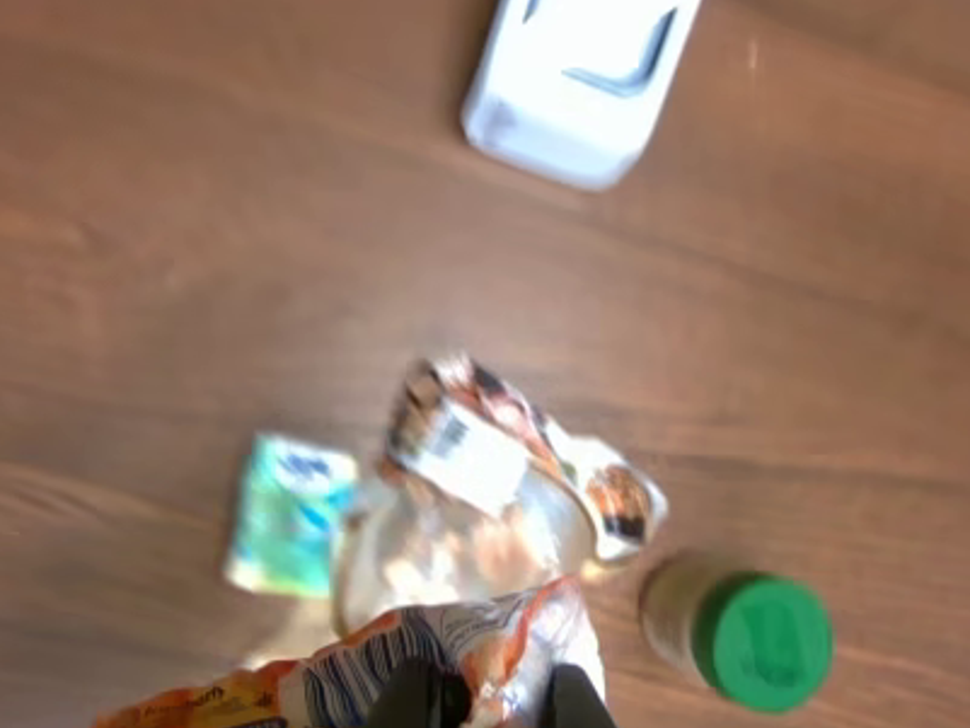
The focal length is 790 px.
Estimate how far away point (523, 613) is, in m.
0.09
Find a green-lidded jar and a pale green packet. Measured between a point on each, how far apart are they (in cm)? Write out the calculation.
Green-lidded jar: pixel (734, 620), depth: about 37.6 cm
Pale green packet: pixel (298, 482), depth: about 38.2 cm
Difference across the image: about 22.0 cm
Depth difference = 38.2 - 37.6 = 0.6 cm
Straight-line distance = sqrt(difference across the image^2 + depth difference^2) = sqrt(22.0^2 + 0.6^2) = 22.0 cm
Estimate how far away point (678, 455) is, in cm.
46.3
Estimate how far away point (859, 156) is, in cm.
49.9
